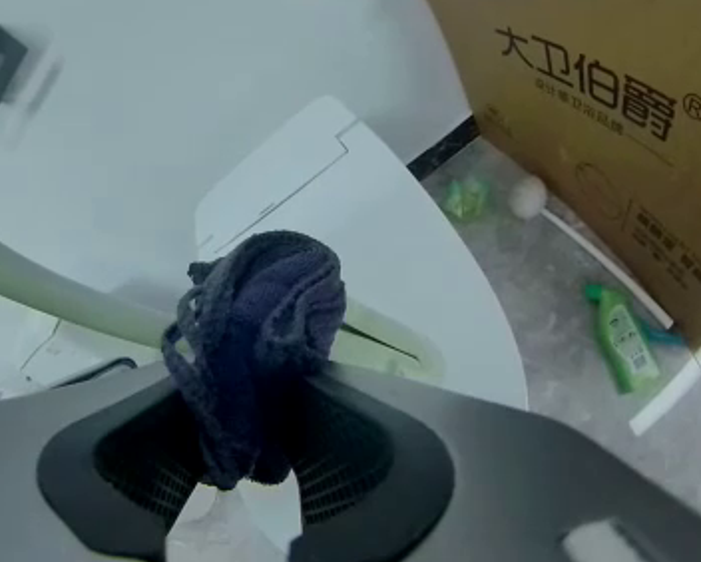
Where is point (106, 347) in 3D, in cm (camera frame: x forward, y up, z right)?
(65.6, -22.2, -64.0)

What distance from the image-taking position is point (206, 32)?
0.412 metres

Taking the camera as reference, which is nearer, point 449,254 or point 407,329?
point 407,329

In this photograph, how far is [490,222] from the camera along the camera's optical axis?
2.697 feet

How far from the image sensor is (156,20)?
34.9cm

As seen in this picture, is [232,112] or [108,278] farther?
[108,278]

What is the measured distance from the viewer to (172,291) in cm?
95.2

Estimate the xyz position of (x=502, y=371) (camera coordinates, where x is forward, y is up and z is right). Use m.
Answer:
(0.276, -0.082, 0.136)

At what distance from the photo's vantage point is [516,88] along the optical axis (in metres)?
0.550

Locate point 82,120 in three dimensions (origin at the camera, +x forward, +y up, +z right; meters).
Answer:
(0.420, 0.340, -0.580)

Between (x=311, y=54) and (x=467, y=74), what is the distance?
0.414 metres

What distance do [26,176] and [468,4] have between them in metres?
1.108

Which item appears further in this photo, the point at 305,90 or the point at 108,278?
the point at 108,278

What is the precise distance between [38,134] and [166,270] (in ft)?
1.878

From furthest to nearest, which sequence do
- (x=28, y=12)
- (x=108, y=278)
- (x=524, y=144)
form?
(x=108, y=278), (x=524, y=144), (x=28, y=12)

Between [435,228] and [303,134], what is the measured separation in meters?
0.325

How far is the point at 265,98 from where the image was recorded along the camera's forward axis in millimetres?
575

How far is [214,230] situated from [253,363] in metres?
0.524

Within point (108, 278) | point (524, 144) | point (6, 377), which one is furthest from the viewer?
point (6, 377)

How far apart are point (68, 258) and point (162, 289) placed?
0.345 meters

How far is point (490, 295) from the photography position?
30.0 cm

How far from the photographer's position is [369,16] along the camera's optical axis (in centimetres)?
51.7

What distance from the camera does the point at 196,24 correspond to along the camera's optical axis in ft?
1.281
